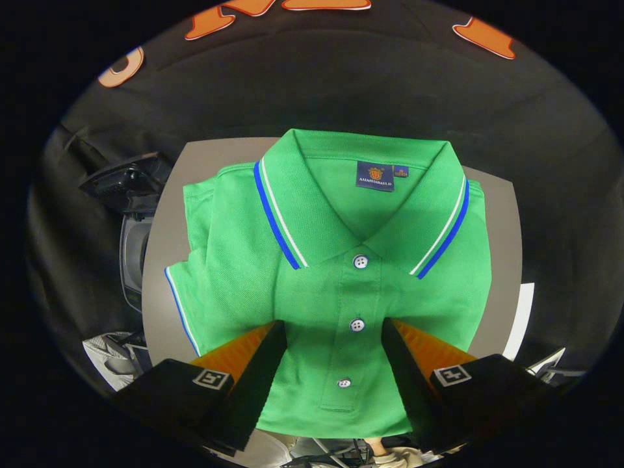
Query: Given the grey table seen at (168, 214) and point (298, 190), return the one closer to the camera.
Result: point (298, 190)
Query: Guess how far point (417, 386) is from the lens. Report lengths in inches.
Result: approx. 2.4 inches
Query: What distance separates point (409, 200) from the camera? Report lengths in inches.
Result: approx. 6.4 inches
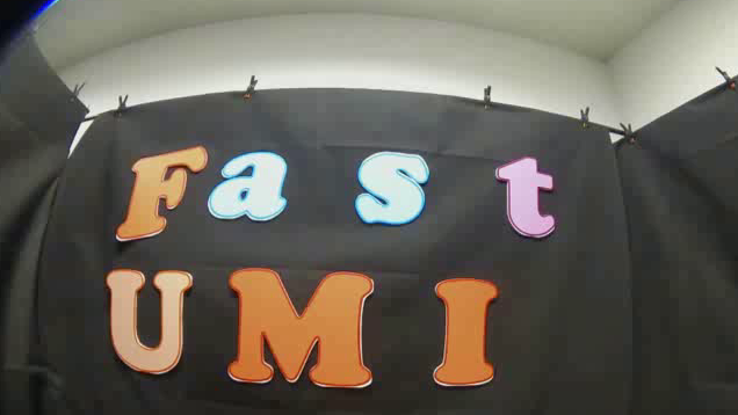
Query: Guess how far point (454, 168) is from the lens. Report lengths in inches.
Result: approx. 45.9 inches
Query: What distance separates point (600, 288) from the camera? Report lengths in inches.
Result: approx. 39.7 inches
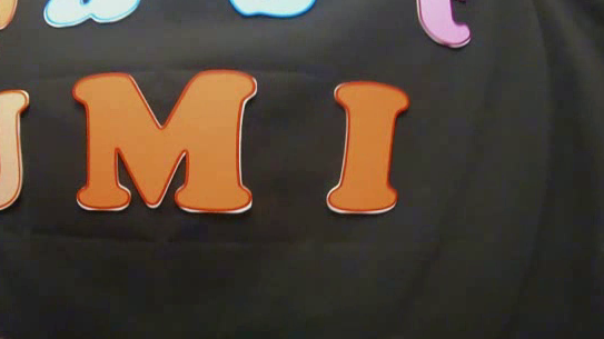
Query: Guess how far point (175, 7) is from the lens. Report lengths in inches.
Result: approx. 26.1 inches
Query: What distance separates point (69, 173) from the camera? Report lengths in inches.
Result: approx. 25.9 inches
